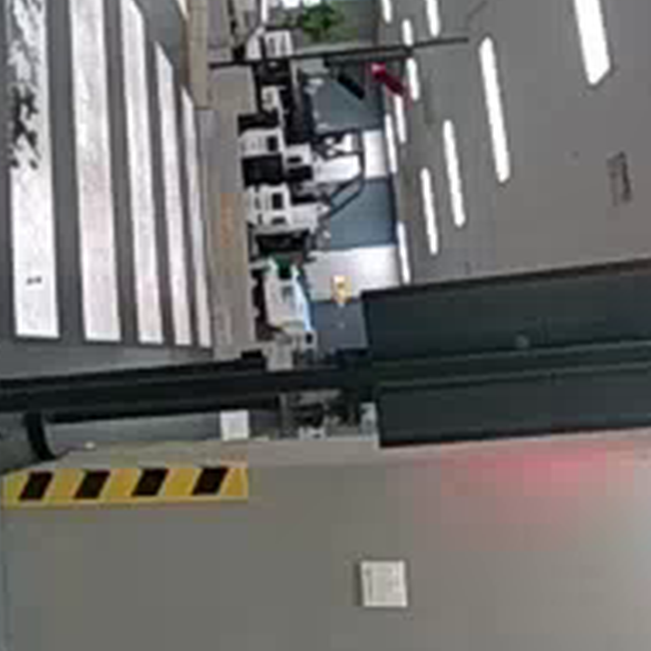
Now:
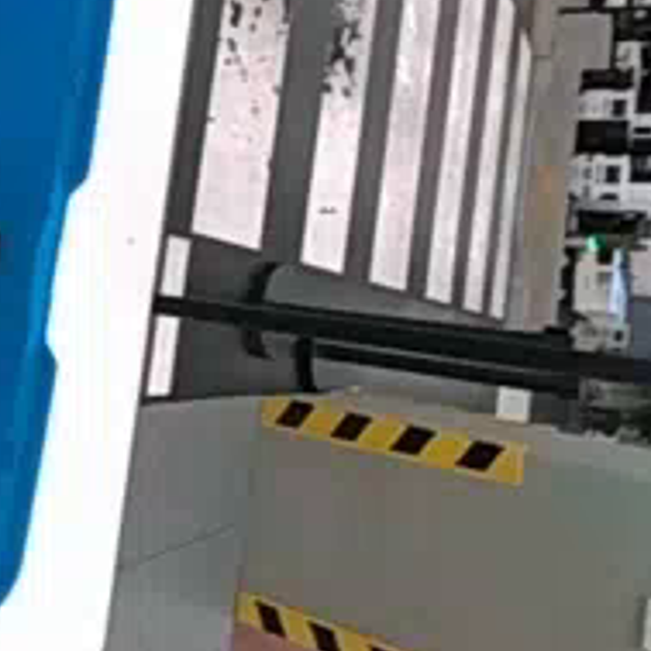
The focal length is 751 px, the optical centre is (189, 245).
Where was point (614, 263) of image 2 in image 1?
[293, 277]
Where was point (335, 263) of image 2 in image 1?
[50, 328]
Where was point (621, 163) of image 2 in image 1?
[282, 190]
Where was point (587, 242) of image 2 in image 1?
[268, 263]
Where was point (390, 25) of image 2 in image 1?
[64, 96]
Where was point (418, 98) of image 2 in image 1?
[100, 159]
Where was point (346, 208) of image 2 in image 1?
[51, 274]
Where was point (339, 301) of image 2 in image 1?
[59, 365]
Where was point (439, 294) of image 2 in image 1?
[151, 336]
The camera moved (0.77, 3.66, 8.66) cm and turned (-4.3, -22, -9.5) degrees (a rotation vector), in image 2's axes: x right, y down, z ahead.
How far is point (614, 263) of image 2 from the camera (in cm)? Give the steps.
In image 1: (293, 277)
Lens distortion: small
With the camera's turn undone = (293, 277) rotated by (4.3, 22, 9.5) degrees = (616, 266)
Parallax in y = 266 - 263 = 3 px, too small to triangulate
Depth by eye ~ 729.5 cm
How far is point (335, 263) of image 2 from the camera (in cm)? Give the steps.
In image 1: (50, 328)
Lens distortion: small
With the camera's turn undone = (50, 328) rotated by (4.3, 22, 9.5) degrees = (334, 271)
Parallax in y = 271 - 263 = 8 px, too small to triangulate
Depth by eye ~ 286.8 cm
